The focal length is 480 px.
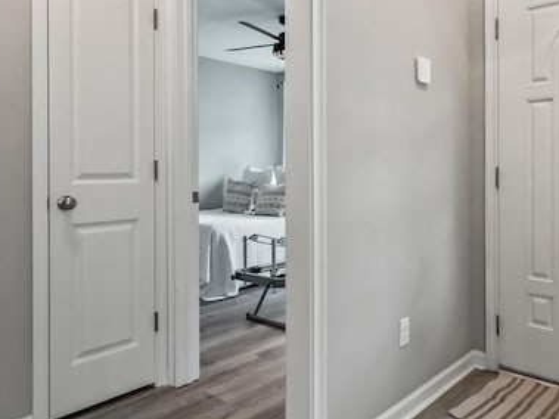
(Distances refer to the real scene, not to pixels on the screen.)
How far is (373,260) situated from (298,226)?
43cm

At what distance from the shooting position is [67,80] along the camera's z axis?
7.43 feet

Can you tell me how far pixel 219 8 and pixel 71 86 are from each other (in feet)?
8.17

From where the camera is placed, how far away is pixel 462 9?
2.39 m

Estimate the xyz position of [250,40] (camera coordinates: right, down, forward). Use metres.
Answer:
(-0.32, -1.93, 5.45)

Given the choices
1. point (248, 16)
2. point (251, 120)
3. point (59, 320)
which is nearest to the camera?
point (59, 320)

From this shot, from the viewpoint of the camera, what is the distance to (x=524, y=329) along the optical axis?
7.92 feet

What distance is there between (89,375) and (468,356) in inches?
74.3

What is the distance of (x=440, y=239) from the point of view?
2341 millimetres

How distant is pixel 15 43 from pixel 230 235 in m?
2.64

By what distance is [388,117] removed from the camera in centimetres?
196

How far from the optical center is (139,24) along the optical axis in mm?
2467

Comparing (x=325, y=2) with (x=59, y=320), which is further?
(x=59, y=320)

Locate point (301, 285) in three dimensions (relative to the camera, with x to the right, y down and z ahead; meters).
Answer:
(0.08, 0.26, 1.71)

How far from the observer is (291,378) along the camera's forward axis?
1.78 meters

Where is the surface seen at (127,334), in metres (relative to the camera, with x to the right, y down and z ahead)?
(-0.72, 0.60, 2.57)

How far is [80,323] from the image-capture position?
2411 mm

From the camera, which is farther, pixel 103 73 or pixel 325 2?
pixel 103 73

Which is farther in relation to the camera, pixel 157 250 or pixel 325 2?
pixel 157 250

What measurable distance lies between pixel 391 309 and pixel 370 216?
43cm

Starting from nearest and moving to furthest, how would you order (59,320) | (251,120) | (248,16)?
(59,320)
(248,16)
(251,120)

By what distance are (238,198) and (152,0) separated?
341 cm

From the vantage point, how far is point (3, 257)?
2.16m
